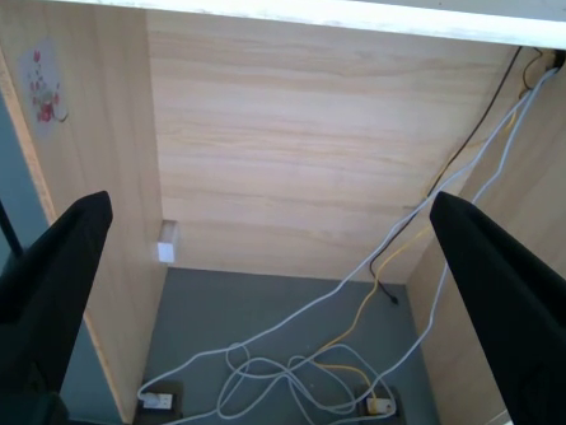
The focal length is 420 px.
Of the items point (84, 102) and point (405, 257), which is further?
point (405, 257)

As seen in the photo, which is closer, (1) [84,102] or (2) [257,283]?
(1) [84,102]

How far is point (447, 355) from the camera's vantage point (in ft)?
3.69

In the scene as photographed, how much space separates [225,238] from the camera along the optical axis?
122.1 cm

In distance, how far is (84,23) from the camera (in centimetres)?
45.0

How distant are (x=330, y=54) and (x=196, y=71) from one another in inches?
10.62

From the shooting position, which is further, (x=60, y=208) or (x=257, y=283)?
(x=257, y=283)

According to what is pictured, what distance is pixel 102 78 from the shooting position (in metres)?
0.53

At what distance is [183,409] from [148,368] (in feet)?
0.47

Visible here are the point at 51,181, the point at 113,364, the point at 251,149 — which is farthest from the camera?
the point at 251,149

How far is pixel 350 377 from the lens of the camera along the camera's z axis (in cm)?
116.4

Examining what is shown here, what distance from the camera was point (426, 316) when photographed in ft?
4.06

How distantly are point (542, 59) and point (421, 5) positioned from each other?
74.6 cm

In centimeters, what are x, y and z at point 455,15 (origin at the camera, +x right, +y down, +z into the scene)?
(10.5, -12.0, 27.4)

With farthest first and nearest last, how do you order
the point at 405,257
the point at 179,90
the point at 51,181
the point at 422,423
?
the point at 405,257 → the point at 422,423 → the point at 179,90 → the point at 51,181

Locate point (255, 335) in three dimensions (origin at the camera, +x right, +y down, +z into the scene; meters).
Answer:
(-0.082, 0.353, 1.199)

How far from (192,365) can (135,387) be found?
0.558 feet

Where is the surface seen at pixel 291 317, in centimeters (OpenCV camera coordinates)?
(2.3, 31.3, 125.4)

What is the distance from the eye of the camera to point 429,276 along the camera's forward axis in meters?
1.24

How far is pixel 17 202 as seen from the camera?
47.14 inches

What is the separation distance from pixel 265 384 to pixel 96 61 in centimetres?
90.9

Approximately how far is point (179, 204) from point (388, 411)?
76.9cm

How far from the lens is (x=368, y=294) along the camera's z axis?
1336 millimetres
